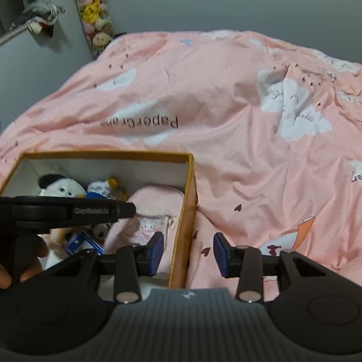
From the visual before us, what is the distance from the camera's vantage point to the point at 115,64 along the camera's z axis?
1.880 feet

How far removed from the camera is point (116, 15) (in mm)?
1407

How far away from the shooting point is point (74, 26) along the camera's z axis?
1.307m

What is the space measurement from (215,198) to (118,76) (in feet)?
1.440

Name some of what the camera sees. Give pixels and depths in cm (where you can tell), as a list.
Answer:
- pink duvet (220, 92): 34.3 cm
- small blue-and-white box (82, 244)
- open cardboard box (190, 178): 20.8 cm

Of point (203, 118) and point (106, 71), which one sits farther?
point (106, 71)

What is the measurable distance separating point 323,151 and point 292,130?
0.248ft

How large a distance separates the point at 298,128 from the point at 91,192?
0.397m

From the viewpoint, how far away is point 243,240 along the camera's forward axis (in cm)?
25.2

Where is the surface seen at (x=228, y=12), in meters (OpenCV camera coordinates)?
(0.358, -1.344, 1.209)

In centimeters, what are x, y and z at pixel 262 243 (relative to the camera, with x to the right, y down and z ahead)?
(10.2, 7.7, 23.8)

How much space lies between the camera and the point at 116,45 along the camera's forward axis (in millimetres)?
723

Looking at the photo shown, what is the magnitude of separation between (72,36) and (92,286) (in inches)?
81.98

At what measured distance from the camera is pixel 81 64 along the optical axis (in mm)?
1586

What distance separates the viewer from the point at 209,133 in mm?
349

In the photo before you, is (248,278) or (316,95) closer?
(248,278)

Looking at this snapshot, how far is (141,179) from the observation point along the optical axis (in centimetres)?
27.7

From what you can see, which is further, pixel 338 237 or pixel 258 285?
pixel 338 237
